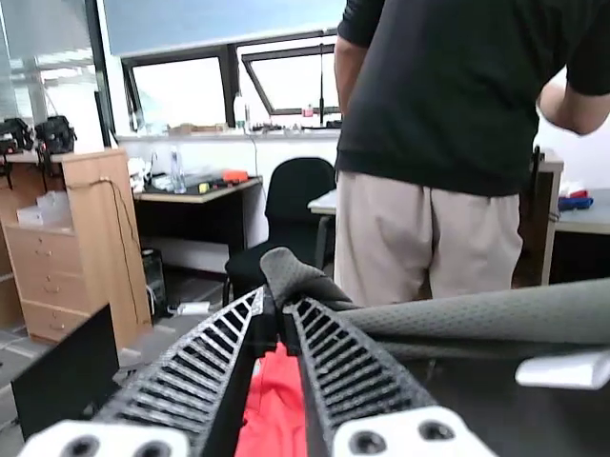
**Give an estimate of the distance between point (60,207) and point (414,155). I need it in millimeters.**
The distance is about 2215 mm.

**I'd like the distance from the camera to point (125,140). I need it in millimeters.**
3364 mm, roughly.

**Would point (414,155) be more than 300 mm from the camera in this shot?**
Yes

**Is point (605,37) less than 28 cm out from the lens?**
No

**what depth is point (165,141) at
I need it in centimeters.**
Approximately 322.4 cm.

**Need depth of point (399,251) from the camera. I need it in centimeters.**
Depth: 78.8 cm.

